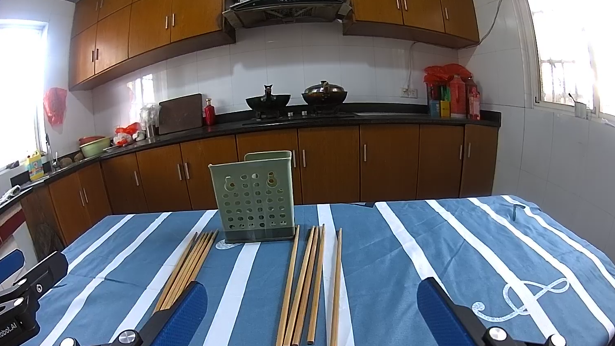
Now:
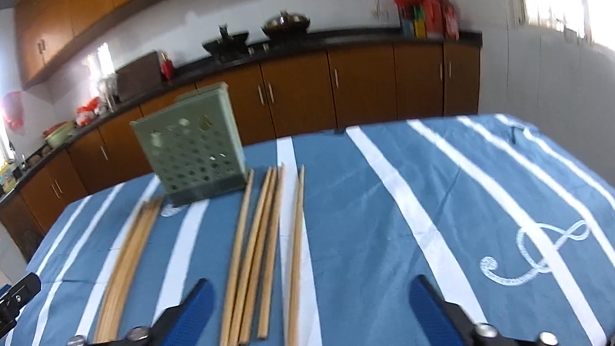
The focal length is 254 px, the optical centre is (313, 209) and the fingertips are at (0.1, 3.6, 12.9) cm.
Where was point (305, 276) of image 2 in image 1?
[342, 306]
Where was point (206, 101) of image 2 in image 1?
[276, 162]
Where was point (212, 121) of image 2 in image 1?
[277, 180]
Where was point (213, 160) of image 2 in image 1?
[271, 212]
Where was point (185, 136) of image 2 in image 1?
[253, 187]
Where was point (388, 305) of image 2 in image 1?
[403, 329]
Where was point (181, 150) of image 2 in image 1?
[247, 198]
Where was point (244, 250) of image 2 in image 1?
[295, 283]
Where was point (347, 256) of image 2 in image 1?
[374, 296]
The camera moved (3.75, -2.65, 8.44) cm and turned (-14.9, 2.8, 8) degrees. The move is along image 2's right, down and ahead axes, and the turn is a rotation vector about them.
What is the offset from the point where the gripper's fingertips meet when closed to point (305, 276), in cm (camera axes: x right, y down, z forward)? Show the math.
In image 1: (342, 306)
Lens distortion: too large to triangulate
Depth by eye ≈ 21.6 cm
Right of the camera = (x - centre x) × depth / focal length = (305 - 313) × 21.6 / 254 = -0.7 cm
Down from the camera = (y - centre y) × depth / focal length = (276 - 209) × 21.6 / 254 = 5.7 cm
Offset = (right, down, depth) - fingertips = (-0.7, 5.7, 21.6) - (0.1, 3.6, 12.9) = (-0.8, 2.1, 8.7) cm
Between the fingers? no
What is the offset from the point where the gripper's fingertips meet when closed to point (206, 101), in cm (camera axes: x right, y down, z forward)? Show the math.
In image 1: (276, 162)
Lens distortion: too large to triangulate
Depth by eye ≈ 25.9 cm
Right of the camera ≈ -12.6 cm
Down from the camera ≈ -12.7 cm
Offset = (right, down, depth) - fingertips = (-12.6, -12.7, 25.9) - (0.1, 3.6, 12.9) = (-12.7, -16.3, 13.0) cm
Between the fingers? no
